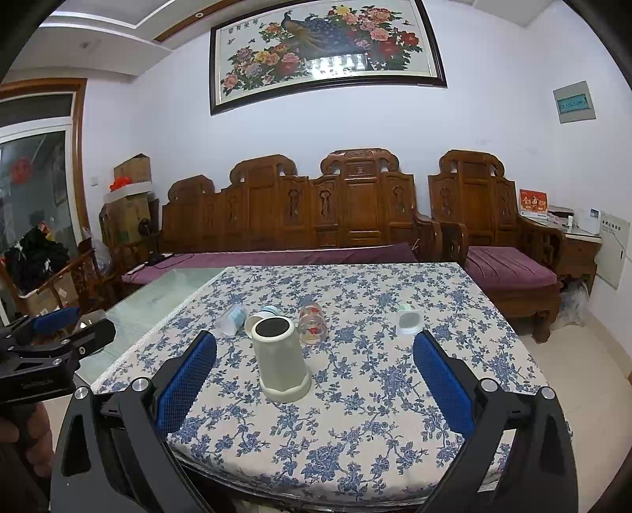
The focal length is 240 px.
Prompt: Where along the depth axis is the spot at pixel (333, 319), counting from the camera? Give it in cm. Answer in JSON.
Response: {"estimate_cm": 60.7}

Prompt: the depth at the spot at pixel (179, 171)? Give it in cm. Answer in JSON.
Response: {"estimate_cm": 182.2}

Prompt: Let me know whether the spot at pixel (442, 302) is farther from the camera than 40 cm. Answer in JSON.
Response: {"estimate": true}

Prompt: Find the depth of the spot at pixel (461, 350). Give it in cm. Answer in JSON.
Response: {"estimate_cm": 42.2}

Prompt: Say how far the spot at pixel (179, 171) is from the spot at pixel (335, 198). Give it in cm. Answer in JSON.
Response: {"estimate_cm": 142.7}

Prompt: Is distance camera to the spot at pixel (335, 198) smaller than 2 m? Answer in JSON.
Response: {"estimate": true}

